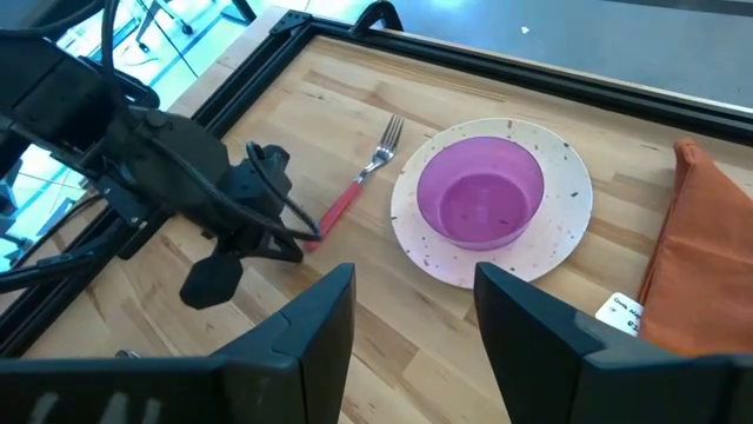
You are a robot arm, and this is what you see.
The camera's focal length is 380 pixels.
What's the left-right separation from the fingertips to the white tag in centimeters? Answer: right by 18.7 centimetres
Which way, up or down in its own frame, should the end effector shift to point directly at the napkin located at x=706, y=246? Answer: down
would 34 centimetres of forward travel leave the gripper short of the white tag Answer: no
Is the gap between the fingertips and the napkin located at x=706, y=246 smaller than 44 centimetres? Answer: yes
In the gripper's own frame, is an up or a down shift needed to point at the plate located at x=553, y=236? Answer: down
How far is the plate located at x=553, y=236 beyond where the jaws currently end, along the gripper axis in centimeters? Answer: approximately 24.4 centimetres
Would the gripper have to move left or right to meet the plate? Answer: right
